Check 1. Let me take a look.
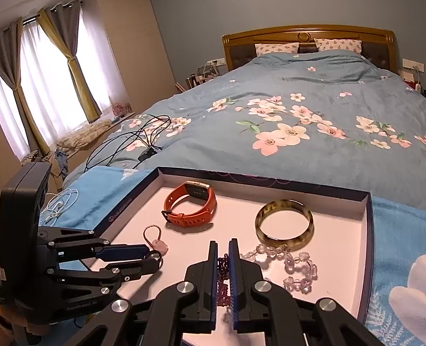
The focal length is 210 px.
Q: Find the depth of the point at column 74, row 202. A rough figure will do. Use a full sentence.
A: The range from the camera to the point at column 74, row 202 is 379 mm.
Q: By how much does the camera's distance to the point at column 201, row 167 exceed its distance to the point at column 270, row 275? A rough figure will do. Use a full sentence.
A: The offset in depth of the point at column 201, row 167 relative to the point at column 270, row 275 is 329 mm.
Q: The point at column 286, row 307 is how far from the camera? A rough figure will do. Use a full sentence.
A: The camera is separated from the point at column 286, row 307 by 56 mm.
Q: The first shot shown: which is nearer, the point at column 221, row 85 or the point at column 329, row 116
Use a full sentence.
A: Comparing the point at column 221, row 85 with the point at column 329, row 116, the nearer to the camera is the point at column 329, row 116.
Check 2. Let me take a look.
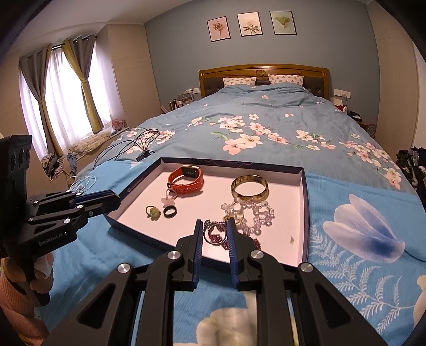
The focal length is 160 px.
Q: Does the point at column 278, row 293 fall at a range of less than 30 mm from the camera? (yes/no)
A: no
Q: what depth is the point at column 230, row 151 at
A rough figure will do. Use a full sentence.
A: The point at column 230, row 151 sits 516 mm from the camera.
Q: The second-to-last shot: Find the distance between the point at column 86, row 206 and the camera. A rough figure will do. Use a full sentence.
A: The estimated depth of the point at column 86, row 206 from the camera is 344 mm.
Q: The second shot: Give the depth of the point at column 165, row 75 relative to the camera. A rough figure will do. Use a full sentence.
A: In camera coordinates, the point at column 165, row 75 has a depth of 2264 mm.
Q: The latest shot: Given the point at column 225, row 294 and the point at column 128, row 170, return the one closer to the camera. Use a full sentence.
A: Measured from the camera, the closer of the point at column 225, row 294 and the point at column 128, row 170 is the point at column 225, row 294.
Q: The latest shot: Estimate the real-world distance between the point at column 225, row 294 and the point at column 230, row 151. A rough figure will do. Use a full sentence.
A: The 3D distance between the point at column 225, row 294 and the point at column 230, row 151 comes to 438 mm.
